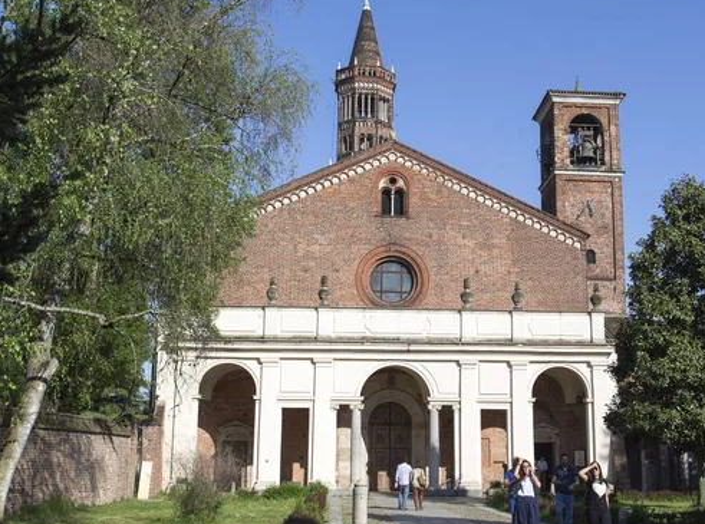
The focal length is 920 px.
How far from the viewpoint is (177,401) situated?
28.3m

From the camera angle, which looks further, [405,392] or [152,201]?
[405,392]

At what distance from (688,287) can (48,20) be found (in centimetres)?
1603

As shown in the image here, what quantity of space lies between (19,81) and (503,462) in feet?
83.5

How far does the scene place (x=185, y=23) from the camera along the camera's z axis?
53.9 feet

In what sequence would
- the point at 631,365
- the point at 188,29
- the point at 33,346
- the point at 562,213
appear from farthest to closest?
the point at 562,213, the point at 631,365, the point at 188,29, the point at 33,346

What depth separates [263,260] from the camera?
32317mm

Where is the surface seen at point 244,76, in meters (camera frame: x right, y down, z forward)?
(-2.03, -3.49, 17.35)

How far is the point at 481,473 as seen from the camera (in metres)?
29.5

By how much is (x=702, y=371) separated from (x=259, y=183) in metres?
11.7

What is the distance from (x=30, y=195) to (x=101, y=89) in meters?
7.74

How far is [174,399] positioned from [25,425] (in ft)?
45.3

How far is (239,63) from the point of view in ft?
56.7

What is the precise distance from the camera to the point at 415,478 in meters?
22.8

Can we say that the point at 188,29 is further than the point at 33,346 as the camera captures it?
Yes

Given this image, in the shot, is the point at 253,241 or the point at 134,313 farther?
the point at 253,241

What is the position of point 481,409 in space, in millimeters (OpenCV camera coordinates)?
(4234, 4842, 30148)

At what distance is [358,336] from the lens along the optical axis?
29.0m

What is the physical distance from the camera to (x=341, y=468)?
30.4m

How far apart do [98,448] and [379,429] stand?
11.0m

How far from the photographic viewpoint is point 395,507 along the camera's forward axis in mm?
23703

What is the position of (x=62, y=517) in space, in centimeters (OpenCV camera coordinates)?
(-576, 507, 1862)

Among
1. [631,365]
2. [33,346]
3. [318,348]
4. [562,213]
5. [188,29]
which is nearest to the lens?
[33,346]
